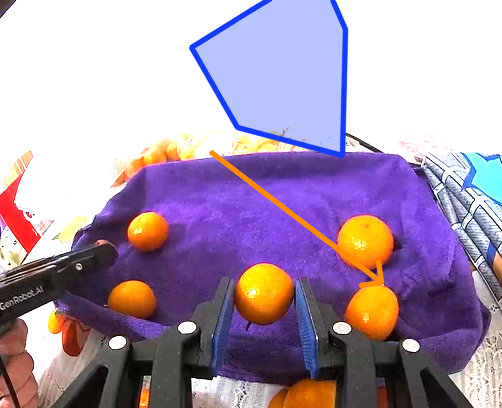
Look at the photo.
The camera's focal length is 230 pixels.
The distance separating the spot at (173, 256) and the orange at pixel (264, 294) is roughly 12 cm.
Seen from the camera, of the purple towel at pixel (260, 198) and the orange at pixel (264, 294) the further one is the purple towel.
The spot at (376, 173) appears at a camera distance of 22 cm.
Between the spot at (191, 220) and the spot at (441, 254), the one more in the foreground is the spot at (441, 254).
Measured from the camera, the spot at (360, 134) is 26 cm away.
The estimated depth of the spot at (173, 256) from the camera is 20 cm.
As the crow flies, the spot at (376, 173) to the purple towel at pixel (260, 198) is 13 cm.
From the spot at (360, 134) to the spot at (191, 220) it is 23 cm.
